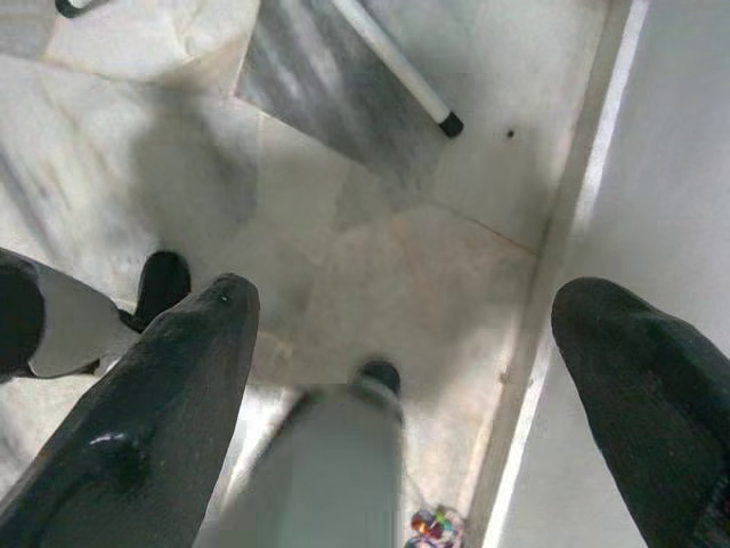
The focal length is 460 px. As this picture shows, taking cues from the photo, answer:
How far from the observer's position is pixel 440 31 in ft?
2.212

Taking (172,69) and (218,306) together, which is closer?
(218,306)

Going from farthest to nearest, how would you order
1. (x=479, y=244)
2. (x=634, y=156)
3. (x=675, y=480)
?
1. (x=479, y=244)
2. (x=634, y=156)
3. (x=675, y=480)

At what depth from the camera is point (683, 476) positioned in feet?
0.206

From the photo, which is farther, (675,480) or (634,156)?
(634,156)

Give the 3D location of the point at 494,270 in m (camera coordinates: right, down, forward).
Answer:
(0.189, 0.000, 0.658)

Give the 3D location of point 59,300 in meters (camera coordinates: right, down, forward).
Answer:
(-0.234, 0.024, 0.362)

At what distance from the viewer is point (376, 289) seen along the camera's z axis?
2.173 ft

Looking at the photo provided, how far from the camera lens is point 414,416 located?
0.654m

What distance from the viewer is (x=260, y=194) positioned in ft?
2.206

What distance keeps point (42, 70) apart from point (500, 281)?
0.737 metres

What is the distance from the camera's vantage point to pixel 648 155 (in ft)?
1.542

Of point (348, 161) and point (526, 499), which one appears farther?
point (348, 161)

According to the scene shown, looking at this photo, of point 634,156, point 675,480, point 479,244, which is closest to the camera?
point 675,480

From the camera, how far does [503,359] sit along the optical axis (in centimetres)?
65.2

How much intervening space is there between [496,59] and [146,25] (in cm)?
51.6

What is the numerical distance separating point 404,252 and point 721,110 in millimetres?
384

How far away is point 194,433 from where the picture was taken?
0.067m

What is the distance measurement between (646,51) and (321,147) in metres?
0.416

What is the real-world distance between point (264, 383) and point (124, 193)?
1.121 ft

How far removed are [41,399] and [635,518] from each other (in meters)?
0.789

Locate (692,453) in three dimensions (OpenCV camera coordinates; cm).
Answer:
(4.4, 2.4, 6.1)

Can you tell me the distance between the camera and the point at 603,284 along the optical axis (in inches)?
3.69
